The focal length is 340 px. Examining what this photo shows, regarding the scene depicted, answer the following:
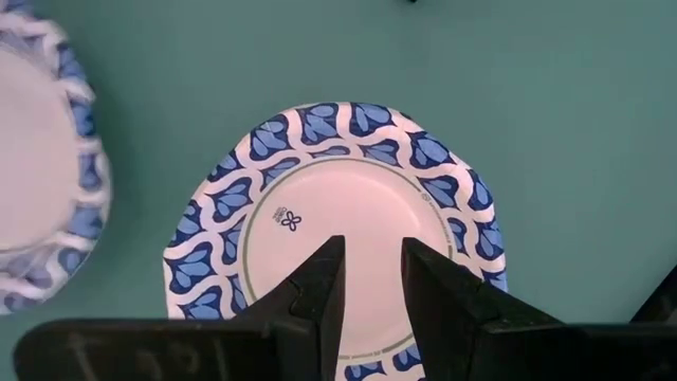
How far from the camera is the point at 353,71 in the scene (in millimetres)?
219

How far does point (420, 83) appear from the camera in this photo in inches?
8.64

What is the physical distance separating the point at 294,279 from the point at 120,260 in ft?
0.671

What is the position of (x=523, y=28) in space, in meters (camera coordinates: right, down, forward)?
(0.114, -0.102, 0.212)

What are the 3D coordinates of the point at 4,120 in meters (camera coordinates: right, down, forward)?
(-0.213, -0.045, 0.214)

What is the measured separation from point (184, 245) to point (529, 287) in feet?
0.708

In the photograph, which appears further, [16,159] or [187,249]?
[16,159]

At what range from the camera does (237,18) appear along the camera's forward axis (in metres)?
0.216

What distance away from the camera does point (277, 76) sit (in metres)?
0.218

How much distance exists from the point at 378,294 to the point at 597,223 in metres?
0.154

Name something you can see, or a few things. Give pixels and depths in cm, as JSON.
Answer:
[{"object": "green mat", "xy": [307, 64], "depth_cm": 21.8}]

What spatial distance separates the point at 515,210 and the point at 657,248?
0.100 meters

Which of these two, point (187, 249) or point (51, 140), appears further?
point (51, 140)

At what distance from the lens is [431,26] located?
0.712 feet

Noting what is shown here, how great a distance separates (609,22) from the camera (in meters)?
0.210

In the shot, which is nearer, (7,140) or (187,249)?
(187,249)

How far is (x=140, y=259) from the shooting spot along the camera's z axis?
0.735 ft

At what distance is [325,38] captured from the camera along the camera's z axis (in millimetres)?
217
